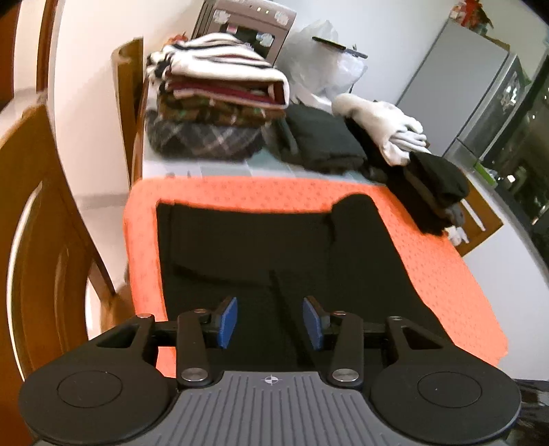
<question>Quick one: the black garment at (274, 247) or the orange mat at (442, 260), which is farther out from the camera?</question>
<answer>orange mat</answer>
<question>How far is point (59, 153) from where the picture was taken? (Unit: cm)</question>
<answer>81.9</answer>
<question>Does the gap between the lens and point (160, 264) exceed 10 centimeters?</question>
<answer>Yes</answer>
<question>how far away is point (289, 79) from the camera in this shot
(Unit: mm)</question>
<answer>859</answer>
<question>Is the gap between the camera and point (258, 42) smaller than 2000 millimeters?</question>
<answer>Yes</answer>
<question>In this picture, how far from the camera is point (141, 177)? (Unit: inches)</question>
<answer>14.2</answer>
